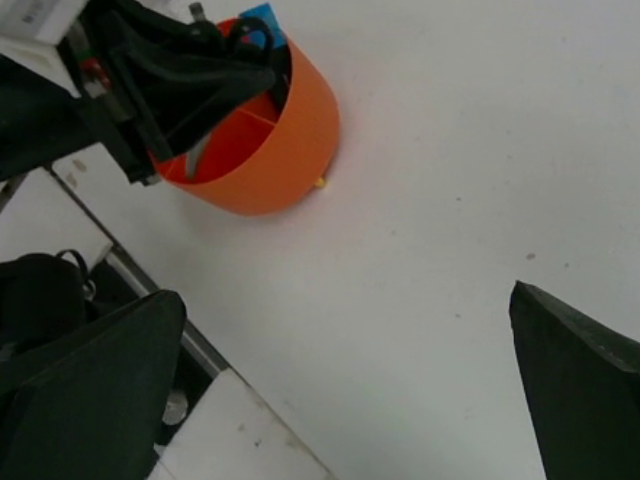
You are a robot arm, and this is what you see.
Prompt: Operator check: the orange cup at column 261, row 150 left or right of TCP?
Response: left

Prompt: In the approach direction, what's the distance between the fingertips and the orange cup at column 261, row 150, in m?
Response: 0.221 m

